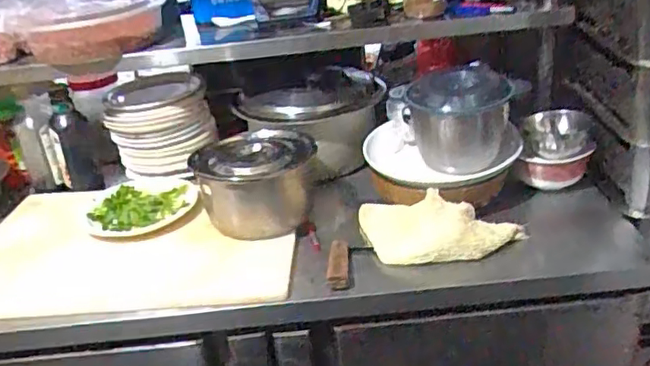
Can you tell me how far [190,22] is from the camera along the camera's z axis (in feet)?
4.396

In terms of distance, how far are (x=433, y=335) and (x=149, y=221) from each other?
1.799 ft

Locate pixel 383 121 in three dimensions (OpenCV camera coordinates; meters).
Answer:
(0.117, -0.123, 1.190)

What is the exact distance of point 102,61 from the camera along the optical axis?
1066 millimetres

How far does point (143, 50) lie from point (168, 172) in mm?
291

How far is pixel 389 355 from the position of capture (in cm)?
95.7

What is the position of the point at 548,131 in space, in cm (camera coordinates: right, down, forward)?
(40.8, -9.4, 108.3)

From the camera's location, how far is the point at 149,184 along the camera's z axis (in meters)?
1.307

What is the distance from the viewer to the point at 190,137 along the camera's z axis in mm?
1249

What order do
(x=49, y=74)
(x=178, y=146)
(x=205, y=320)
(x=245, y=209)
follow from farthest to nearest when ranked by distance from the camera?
(x=178, y=146)
(x=49, y=74)
(x=245, y=209)
(x=205, y=320)

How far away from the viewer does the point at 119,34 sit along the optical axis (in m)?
1.138

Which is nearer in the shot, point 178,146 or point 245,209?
point 245,209

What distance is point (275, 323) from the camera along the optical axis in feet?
2.981

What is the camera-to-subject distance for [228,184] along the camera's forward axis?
38.34 inches

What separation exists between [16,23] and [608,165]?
1.091 m

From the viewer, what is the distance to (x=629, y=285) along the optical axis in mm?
897

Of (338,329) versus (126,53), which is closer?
(338,329)

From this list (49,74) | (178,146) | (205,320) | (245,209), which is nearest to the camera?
(205,320)

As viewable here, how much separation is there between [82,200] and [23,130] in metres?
0.204

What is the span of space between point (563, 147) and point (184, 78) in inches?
32.48

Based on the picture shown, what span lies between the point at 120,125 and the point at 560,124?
2.850 feet

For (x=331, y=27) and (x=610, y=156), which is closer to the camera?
(x=610, y=156)

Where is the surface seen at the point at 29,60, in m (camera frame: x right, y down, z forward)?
(-0.547, -0.227, 1.099)
